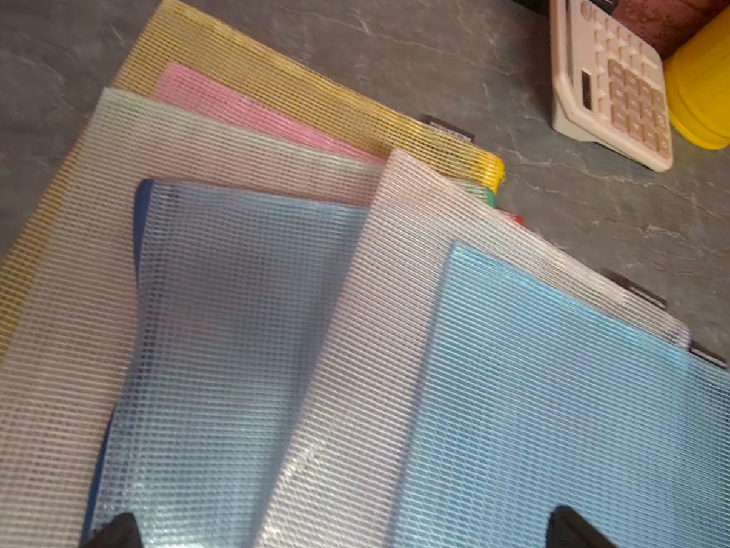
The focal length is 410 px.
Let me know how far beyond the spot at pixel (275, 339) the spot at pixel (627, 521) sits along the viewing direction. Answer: Something like 34mm.
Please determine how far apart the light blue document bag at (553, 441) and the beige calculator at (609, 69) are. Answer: Around 274mm.
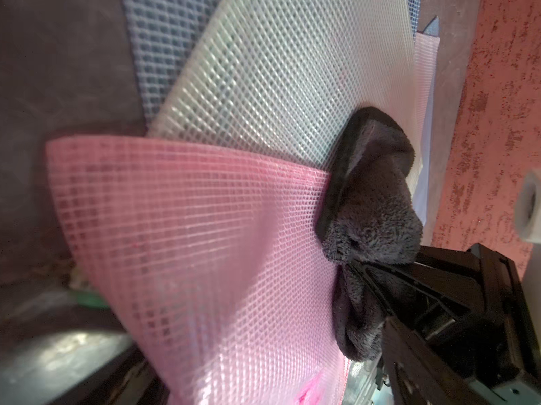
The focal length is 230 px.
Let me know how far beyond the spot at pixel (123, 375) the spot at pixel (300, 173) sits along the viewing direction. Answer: Something like 53mm.
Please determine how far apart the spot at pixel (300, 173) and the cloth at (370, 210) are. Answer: Around 50mm.
